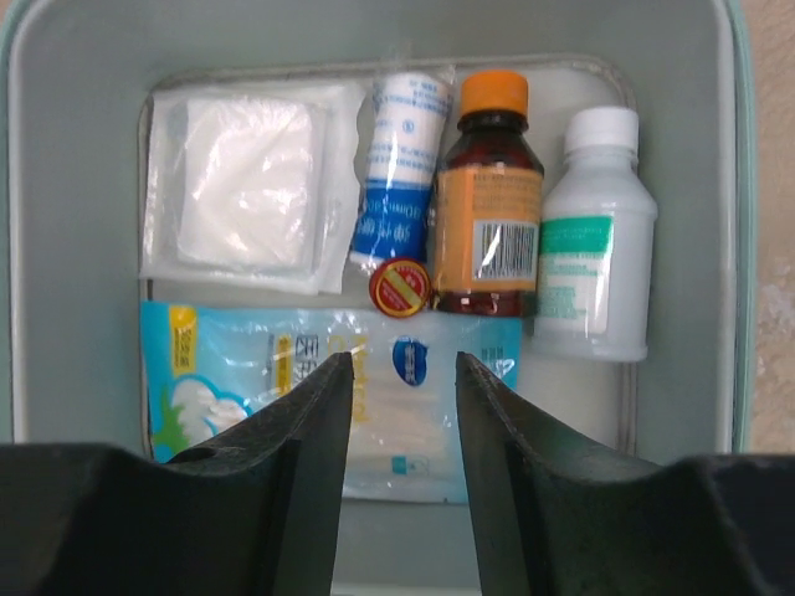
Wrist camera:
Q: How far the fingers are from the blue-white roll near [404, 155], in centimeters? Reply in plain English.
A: The blue-white roll near [404, 155] is located 9.7 cm from the end effector's fingertips.
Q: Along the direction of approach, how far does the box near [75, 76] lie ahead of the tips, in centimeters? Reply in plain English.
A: Depth-wise, along the approach, the box near [75, 76] lies in front of the fingers by 10.4 cm.
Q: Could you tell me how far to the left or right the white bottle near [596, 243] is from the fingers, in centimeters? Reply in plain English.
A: The side offset from the fingertips to the white bottle near [596, 243] works out to 7.4 cm right.
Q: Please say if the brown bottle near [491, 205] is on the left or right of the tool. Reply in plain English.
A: To line up with the brown bottle near [491, 205], the gripper must shift right.
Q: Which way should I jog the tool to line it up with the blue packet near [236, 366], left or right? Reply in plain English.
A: From the hand's current position, the blue packet near [236, 366] is to the left.
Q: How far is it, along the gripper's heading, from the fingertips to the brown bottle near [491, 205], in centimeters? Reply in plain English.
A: The along-axis distance from the fingertips to the brown bottle near [491, 205] works out to 6.8 cm.
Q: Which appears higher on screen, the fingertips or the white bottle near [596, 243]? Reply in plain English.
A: In the shot, the white bottle near [596, 243] appears higher than the fingertips.
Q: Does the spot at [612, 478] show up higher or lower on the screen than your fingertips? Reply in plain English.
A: In the 2D image, the spot at [612, 478] appears lower than the fingertips.
